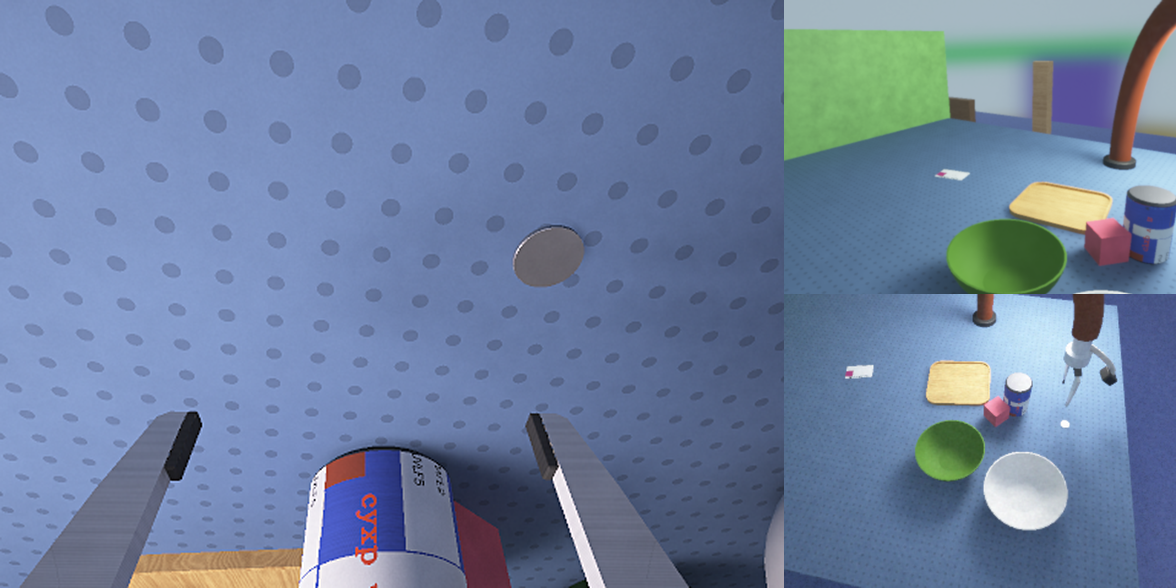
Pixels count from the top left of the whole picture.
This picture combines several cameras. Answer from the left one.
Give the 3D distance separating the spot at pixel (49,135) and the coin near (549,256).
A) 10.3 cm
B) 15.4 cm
B) 15.4 cm
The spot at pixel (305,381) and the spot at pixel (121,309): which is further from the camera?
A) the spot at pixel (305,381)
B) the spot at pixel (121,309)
A) the spot at pixel (305,381)
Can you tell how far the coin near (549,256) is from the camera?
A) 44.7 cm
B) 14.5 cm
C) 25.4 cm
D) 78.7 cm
B) 14.5 cm
